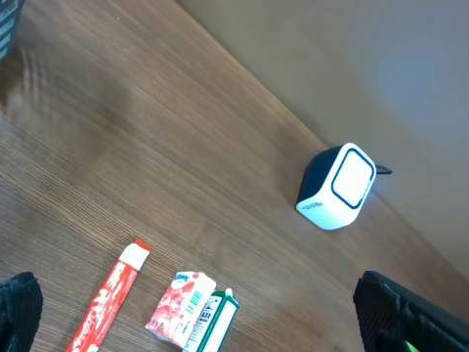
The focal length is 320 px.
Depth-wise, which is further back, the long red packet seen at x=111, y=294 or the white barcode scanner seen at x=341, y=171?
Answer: white barcode scanner
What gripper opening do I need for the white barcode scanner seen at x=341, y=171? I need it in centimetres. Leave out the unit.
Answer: 10.6
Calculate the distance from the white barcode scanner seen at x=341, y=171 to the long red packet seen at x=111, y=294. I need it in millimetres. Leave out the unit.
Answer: 376
